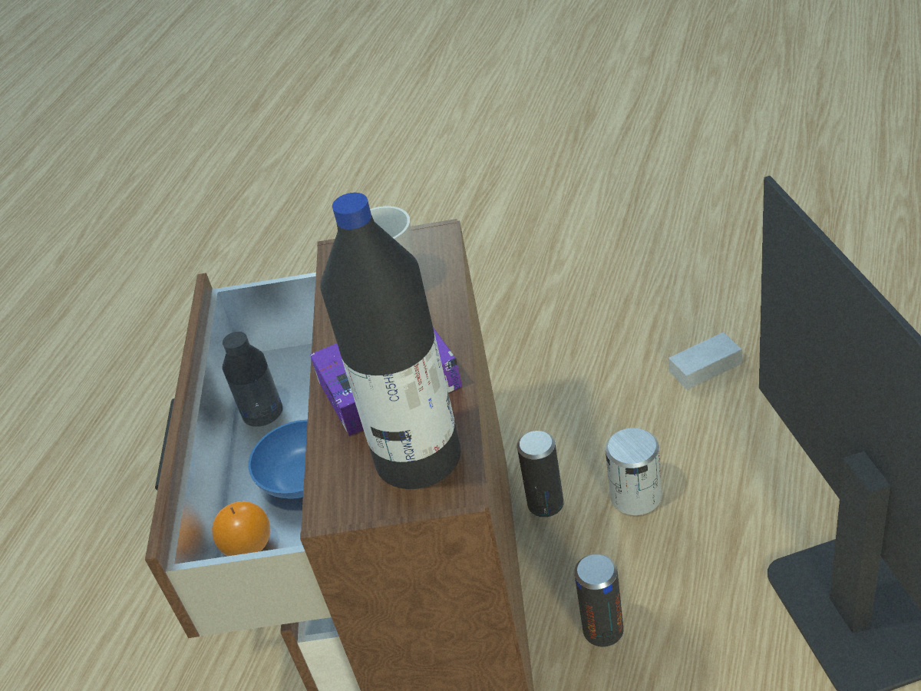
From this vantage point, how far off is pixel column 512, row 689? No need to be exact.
Approximately 4 ft.

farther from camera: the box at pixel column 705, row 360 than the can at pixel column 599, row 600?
Yes.

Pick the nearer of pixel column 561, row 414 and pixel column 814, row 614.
Pixel column 814, row 614.

